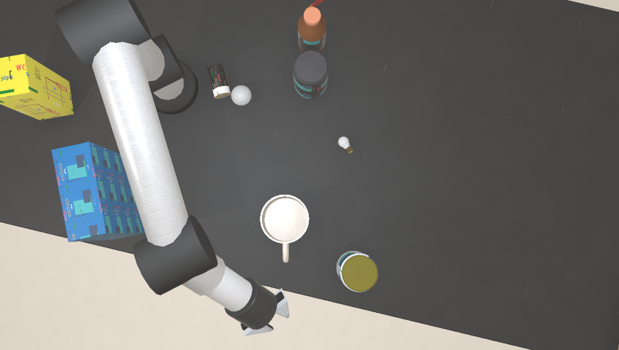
Prompt: how far away is the surface at <253, 101> from the camera in this shot
Response: Somewhere near 1.180 metres.

Prompt: how far away is the ball at <241, 95> from the camera in this shot
Response: Somewhere near 1.141 metres.

Prompt: how far away is the battery at <218, 80> from the camera in this shot
Response: Somewhere near 1.150 metres.

Prompt: how far away is the bulb at <344, 144> from the camera in this shot
Response: Somewhere near 1.153 metres.

Prompt: how far away is the can at <310, 73> from the camera in this shot
Response: Somewhere near 1.061 metres.

Prompt: how far away is the surface at <48, 114> from the camera in this shot
Response: Somewhere near 1.146 metres.

Prompt: Camera-to-surface at <249, 100> range?
Response: It's 1.158 metres away.

